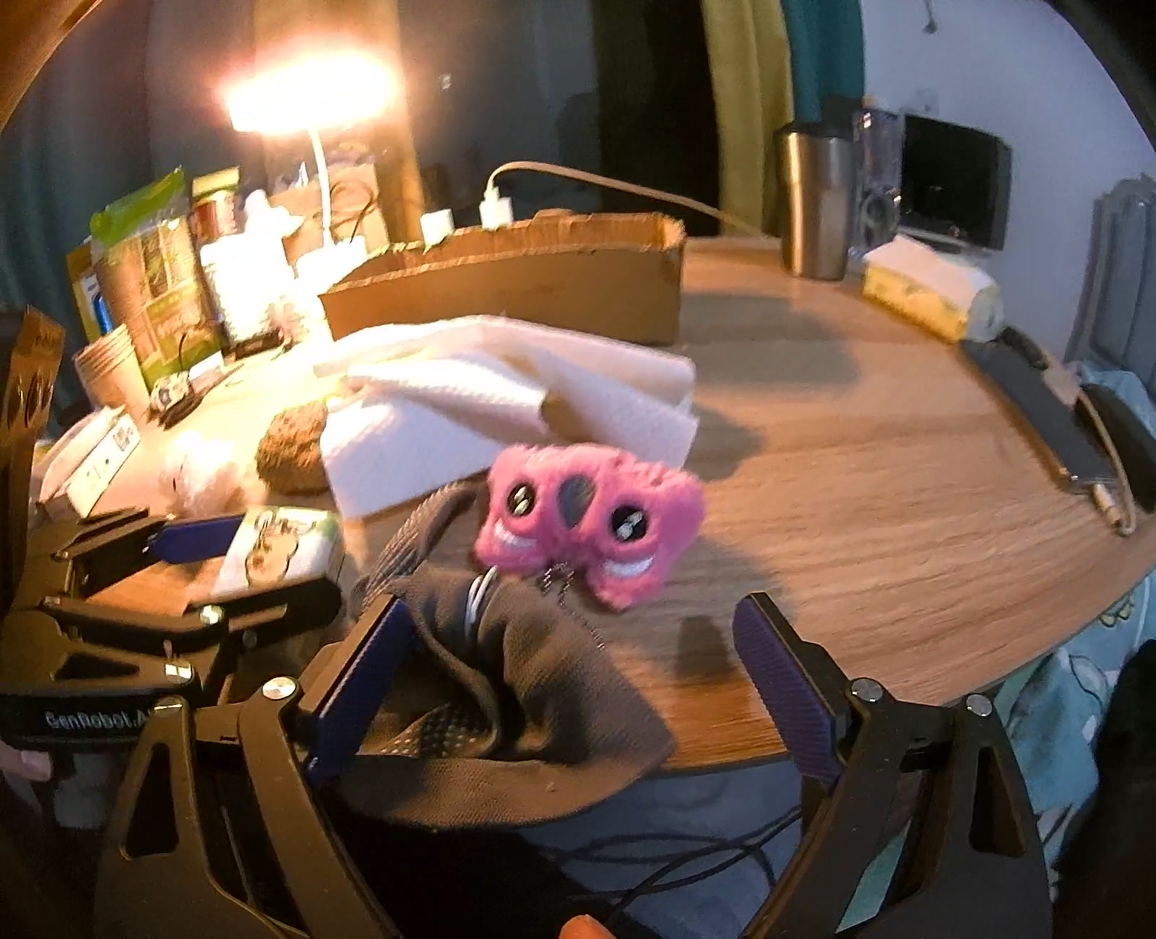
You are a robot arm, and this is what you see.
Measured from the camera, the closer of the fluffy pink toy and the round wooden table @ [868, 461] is the fluffy pink toy.
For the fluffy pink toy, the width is 4.4 centimetres.
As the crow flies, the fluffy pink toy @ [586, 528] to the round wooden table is 14.1 centimetres.
